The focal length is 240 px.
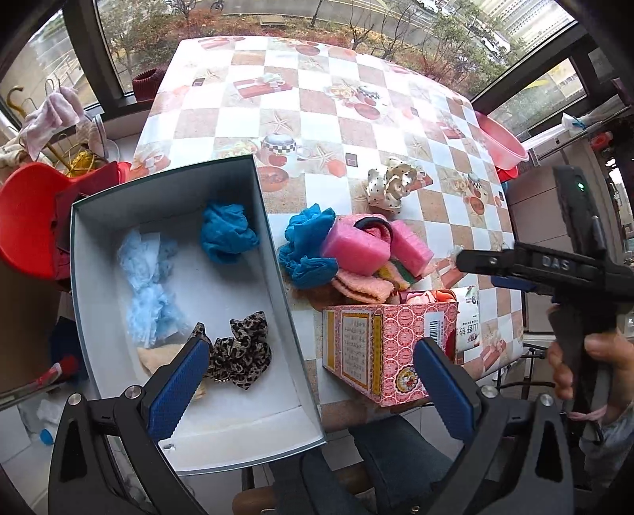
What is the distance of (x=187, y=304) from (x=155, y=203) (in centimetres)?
12.3

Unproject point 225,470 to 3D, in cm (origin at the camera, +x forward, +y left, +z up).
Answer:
(15.3, 7.6, -18.0)

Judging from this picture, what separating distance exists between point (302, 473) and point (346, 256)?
38.5cm

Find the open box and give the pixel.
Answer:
[91, 301]

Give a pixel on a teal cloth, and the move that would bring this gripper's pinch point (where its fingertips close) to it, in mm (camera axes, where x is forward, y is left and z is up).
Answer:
[228,234], offset (90, 78, 69)

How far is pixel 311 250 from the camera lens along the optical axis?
0.27 m

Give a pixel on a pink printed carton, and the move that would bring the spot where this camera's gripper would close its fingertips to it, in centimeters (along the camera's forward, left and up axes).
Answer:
[357,349], offset (6.8, -4.0, -3.3)

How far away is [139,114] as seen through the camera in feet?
2.16

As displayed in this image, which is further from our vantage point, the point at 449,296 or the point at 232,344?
the point at 449,296

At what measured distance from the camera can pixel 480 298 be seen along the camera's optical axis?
15.12 inches

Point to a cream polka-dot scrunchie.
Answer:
[392, 186]

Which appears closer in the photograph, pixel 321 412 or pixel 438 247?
pixel 321 412

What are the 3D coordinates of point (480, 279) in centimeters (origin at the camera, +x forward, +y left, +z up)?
(38.9, -32.9, -1.8)

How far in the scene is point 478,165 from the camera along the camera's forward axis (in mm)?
443

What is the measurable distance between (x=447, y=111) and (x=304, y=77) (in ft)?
1.23

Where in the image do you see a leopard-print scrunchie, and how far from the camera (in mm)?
[240, 349], 222 mm

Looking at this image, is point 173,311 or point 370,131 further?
point 370,131

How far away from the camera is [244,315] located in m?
0.28

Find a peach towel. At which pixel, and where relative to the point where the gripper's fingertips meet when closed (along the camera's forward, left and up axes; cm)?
(363,287), offset (13.0, -5.7, 1.6)

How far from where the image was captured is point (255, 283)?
28.5 cm

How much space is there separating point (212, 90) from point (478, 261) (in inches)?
17.42

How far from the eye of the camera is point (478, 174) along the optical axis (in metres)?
0.44

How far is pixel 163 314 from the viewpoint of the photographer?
22.7 cm
